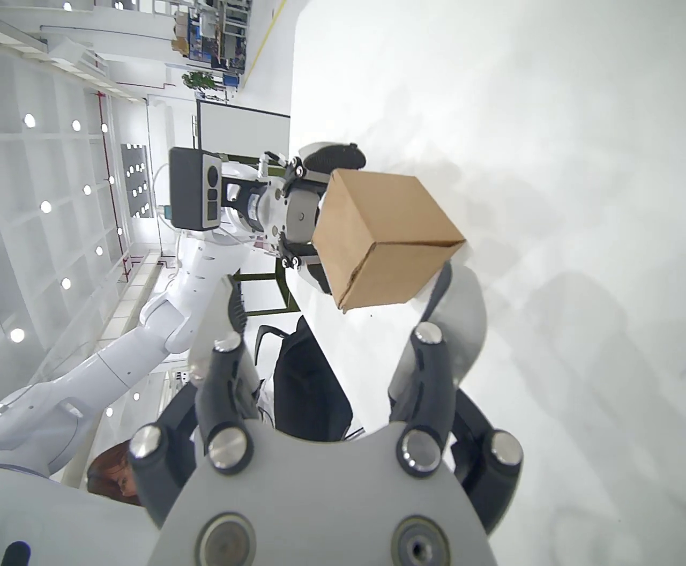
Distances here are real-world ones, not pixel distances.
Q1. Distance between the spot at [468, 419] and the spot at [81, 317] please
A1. Estimated: 623.6 cm.

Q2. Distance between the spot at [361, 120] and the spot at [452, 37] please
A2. Estimated: 13.7 cm.

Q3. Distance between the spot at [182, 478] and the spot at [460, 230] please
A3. Estimated: 21.0 cm.

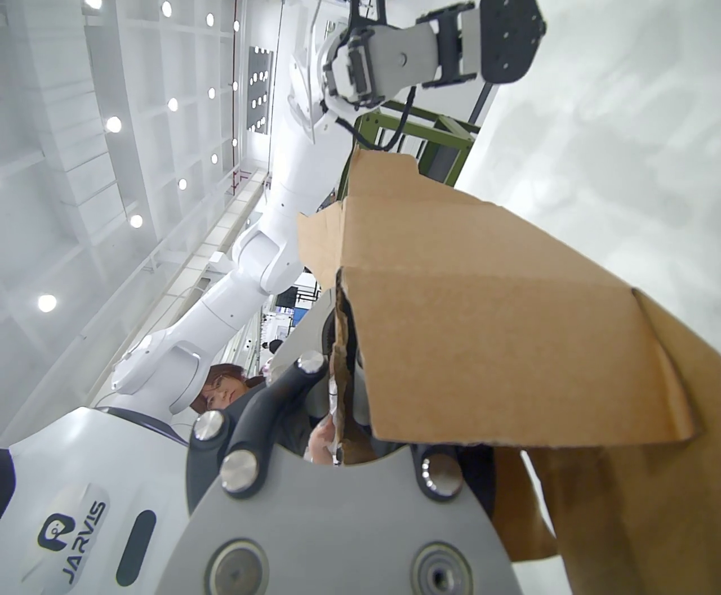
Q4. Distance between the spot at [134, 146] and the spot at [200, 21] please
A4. Estimated: 247.9 cm.

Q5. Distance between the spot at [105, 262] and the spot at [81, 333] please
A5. Estimated: 105.9 cm.

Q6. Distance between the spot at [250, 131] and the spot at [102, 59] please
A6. Estimated: 286.2 cm.

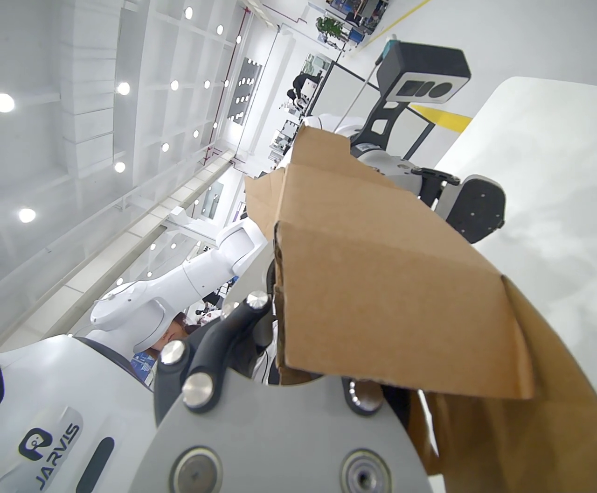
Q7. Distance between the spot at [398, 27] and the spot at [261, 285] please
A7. Estimated: 359.6 cm.

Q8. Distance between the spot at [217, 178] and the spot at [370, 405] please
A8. Estimated: 637.5 cm.

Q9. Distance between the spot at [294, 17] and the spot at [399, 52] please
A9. Estimated: 631.9 cm.

